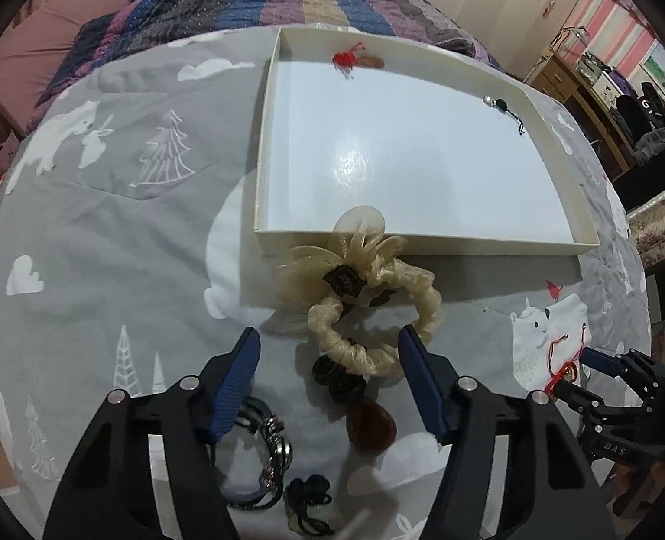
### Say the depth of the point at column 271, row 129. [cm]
About 17.4 centimeters.

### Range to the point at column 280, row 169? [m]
About 0.168 meters.

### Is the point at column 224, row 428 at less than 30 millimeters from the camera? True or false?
False.

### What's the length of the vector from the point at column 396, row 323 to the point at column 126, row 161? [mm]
About 230 millimeters.

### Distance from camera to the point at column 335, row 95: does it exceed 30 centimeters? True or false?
False.

